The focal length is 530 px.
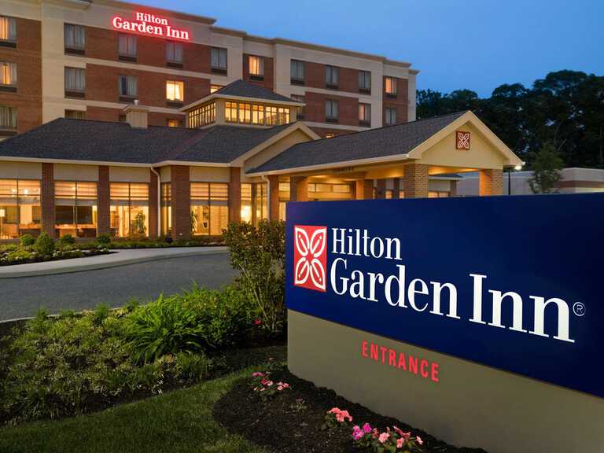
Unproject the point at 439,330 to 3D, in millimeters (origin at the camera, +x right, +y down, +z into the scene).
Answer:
(1181, 897, 4567)

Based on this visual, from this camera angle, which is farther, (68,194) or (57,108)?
(57,108)

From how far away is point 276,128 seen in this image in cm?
3734

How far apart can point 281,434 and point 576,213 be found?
3314 mm

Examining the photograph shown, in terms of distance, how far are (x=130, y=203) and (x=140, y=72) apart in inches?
684

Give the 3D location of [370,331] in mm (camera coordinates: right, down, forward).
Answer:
(701, 1069, 5403)

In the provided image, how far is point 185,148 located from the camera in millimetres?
35776

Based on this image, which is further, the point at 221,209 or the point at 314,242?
the point at 221,209

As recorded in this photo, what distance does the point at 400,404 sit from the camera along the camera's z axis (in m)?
5.09

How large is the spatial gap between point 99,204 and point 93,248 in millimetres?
6811

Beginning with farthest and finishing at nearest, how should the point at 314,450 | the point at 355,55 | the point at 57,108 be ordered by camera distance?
1. the point at 355,55
2. the point at 57,108
3. the point at 314,450

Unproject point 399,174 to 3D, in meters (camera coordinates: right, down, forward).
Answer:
(5.33, -2.87, 29.10)

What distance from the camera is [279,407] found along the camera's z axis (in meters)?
5.74

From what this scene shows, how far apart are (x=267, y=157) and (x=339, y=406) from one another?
3039 centimetres

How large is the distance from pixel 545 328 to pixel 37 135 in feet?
118

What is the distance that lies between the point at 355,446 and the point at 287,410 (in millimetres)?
1226

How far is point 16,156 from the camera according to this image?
101 ft

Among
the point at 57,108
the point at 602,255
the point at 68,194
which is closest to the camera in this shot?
the point at 602,255

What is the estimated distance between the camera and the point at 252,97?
1556 inches

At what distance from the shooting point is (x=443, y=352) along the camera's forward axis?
4.55 meters

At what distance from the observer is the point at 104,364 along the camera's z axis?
773 centimetres

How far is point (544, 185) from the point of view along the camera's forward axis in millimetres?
52423

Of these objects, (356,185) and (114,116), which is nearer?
(356,185)
